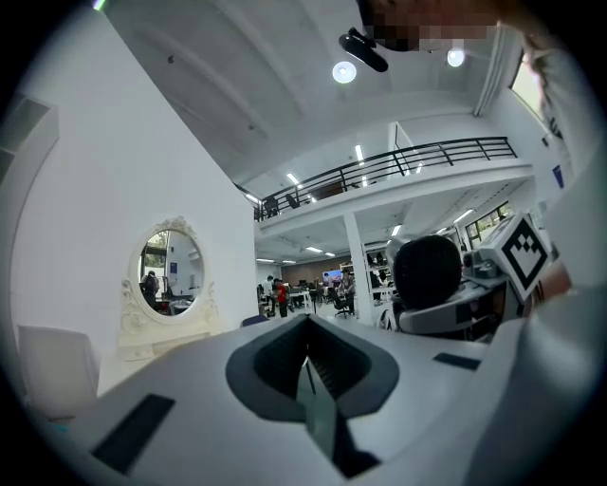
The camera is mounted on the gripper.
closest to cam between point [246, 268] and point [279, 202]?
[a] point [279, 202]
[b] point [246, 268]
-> [b]
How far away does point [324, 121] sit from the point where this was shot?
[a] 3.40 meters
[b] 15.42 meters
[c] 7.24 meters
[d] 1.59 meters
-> [a]
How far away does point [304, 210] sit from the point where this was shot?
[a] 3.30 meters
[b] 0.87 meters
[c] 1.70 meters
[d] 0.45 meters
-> [a]
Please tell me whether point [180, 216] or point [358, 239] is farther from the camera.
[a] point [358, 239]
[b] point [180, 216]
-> [a]
